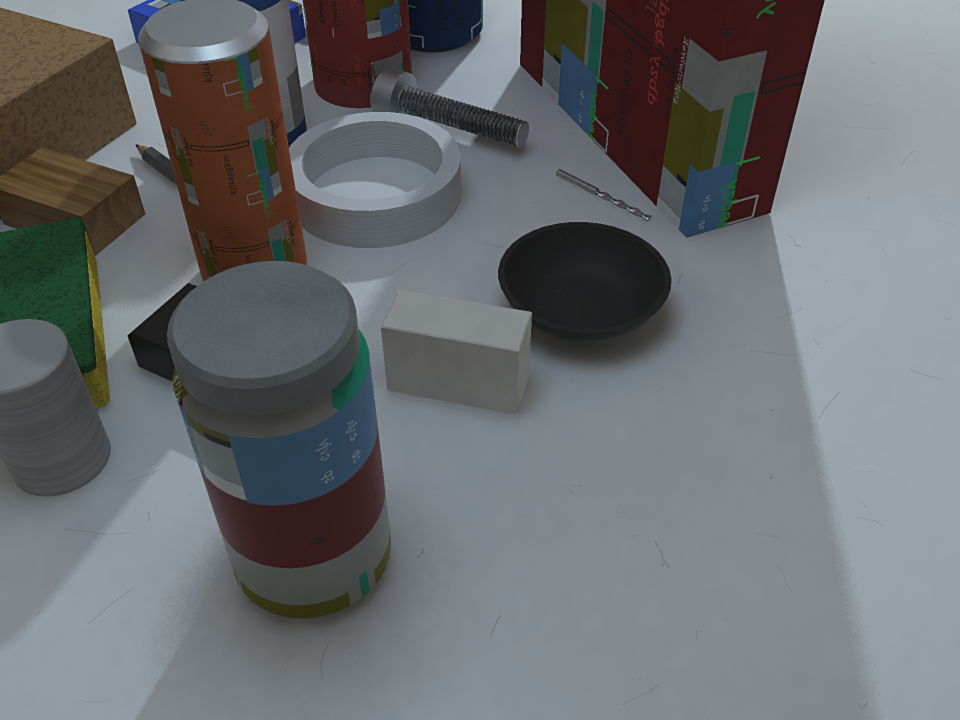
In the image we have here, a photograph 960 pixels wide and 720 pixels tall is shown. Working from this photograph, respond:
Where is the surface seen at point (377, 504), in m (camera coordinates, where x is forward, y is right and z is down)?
(0.335, -0.035, 0.050)

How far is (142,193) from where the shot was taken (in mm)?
544

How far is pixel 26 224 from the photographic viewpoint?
1.688 ft

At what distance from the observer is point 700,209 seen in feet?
1.649

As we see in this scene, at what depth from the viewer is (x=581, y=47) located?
0.559 metres

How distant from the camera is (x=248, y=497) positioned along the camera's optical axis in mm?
300

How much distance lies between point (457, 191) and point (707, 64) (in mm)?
147

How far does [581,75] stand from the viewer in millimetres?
569

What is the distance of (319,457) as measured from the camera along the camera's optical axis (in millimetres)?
292

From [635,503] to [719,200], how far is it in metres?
0.190

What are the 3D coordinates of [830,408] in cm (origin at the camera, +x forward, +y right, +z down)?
(42.8, 15.4, 2.1)

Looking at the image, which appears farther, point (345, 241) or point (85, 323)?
point (345, 241)

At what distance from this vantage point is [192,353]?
275mm

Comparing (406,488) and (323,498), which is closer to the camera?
(323,498)

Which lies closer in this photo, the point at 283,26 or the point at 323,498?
the point at 323,498

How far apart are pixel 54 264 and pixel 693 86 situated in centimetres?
31.4

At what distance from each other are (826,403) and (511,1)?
1.384 ft
